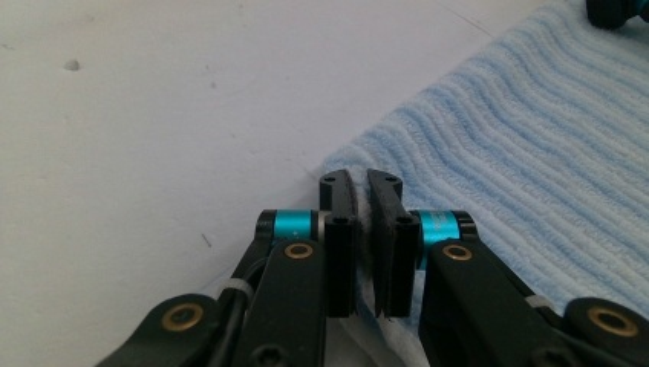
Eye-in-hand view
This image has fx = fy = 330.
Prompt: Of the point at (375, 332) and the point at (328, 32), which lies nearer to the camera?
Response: the point at (375, 332)

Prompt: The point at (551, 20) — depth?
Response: about 0.189m

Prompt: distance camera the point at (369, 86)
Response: about 0.155m

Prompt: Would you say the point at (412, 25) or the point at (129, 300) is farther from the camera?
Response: the point at (412, 25)

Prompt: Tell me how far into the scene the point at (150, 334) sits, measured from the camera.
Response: about 0.052m

